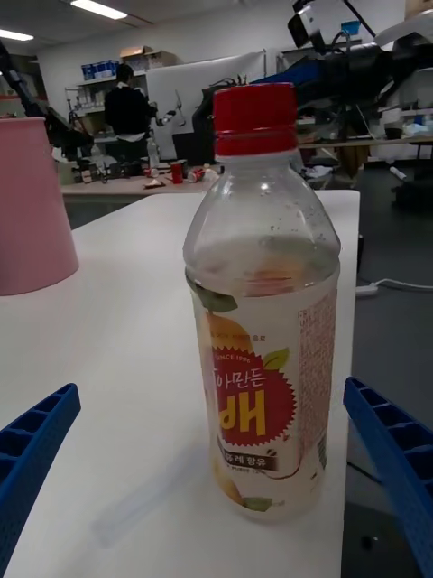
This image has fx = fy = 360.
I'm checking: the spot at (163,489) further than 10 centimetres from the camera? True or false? True
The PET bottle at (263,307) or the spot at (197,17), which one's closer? The PET bottle at (263,307)
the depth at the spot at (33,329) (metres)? Approx. 0.408 metres
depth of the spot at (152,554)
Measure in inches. Approx. 7.1 inches
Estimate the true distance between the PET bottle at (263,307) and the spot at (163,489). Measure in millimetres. Approx. 146 millimetres
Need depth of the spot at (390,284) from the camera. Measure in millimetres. Approx. 2238 millimetres
